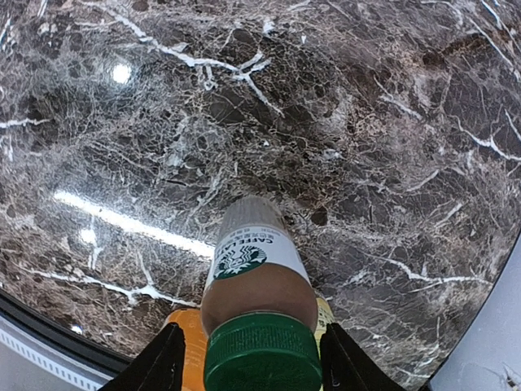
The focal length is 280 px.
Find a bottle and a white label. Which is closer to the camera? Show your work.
Bottle: pixel (259, 311), depth: about 9.1 cm
White label: pixel (248, 248), depth: about 12.6 cm
Depths: 9.1 < 12.6
Answer: bottle
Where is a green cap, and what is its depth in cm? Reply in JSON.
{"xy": [261, 350], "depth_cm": 7.2}
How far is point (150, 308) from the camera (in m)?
0.259
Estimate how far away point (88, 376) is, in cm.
28.6
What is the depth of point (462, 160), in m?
0.230
